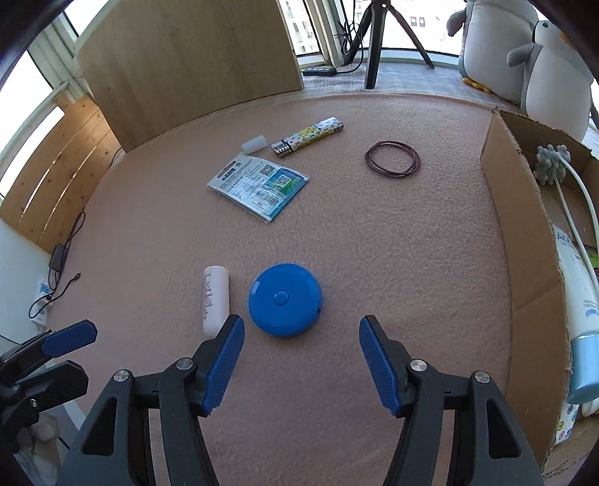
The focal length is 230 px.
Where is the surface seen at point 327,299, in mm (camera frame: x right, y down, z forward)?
(18, 27, 153)

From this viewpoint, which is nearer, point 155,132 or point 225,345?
point 225,345

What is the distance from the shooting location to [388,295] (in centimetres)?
14.3

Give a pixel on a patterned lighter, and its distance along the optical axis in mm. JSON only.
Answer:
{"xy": [307, 138], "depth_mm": 223}

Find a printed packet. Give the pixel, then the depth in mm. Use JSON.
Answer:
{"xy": [258, 184], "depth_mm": 212}

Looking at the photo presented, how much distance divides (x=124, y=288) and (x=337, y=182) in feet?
0.89

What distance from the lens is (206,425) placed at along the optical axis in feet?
0.43

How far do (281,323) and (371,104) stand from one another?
28.3 centimetres

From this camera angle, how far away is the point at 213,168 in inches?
10.40

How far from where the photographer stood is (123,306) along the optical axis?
210 millimetres

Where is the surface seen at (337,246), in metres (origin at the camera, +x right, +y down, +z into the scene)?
(0.027, -0.010, 0.168)

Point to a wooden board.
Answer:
(187, 67)

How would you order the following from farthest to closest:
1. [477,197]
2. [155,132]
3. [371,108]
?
[155,132], [371,108], [477,197]

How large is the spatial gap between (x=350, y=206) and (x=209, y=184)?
162 millimetres

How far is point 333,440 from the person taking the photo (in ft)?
0.36

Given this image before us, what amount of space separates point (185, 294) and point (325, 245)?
0.13 m

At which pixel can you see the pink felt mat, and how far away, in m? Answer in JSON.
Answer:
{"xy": [374, 261], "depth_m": 0.155}

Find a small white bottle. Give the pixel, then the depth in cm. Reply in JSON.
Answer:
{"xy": [214, 299], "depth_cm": 15.7}

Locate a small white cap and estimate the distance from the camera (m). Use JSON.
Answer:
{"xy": [254, 144], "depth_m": 0.241}

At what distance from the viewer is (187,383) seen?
0.07m

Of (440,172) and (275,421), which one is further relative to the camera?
(440,172)

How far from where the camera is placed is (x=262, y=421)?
0.13 metres

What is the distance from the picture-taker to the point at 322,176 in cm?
20.3
